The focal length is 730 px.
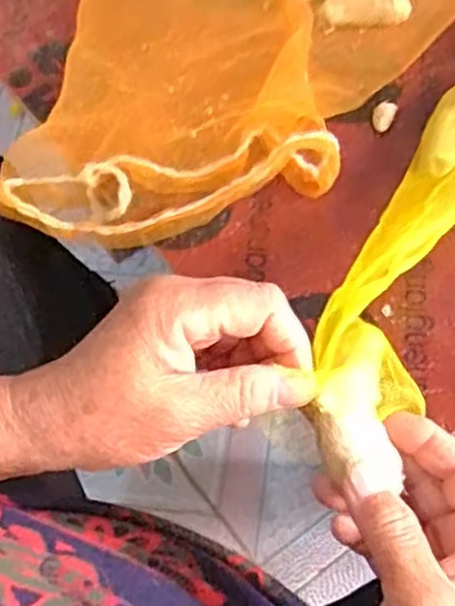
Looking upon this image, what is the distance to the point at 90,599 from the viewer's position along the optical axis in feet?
0.782

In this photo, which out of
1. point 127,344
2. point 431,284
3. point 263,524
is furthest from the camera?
point 263,524

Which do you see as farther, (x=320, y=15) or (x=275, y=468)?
(x=275, y=468)

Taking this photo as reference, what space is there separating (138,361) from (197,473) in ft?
2.072

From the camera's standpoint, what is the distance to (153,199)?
1.586 ft

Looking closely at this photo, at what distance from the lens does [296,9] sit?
51.8cm

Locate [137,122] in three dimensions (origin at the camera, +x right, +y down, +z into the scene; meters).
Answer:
(-0.058, -0.116, 0.487)

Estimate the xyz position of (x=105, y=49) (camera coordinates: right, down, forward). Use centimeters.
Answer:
(-8.4, -17.4, 52.3)

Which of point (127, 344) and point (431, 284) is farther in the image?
point (431, 284)

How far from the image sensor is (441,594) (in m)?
0.256

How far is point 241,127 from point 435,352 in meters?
0.187

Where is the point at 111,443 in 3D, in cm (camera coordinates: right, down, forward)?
(-4.5, 5.5, 28.1)

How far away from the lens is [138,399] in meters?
0.276

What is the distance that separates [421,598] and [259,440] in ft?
2.091

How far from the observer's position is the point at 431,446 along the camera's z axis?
309 mm

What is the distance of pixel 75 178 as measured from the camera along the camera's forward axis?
48.3 cm

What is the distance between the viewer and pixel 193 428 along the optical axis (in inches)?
11.16

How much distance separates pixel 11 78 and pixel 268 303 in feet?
1.109

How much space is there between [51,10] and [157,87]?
127 mm

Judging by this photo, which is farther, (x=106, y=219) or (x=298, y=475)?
(x=298, y=475)

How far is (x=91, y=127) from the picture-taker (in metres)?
0.485

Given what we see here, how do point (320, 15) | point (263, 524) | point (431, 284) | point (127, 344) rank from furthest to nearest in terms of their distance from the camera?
point (263, 524), point (320, 15), point (431, 284), point (127, 344)
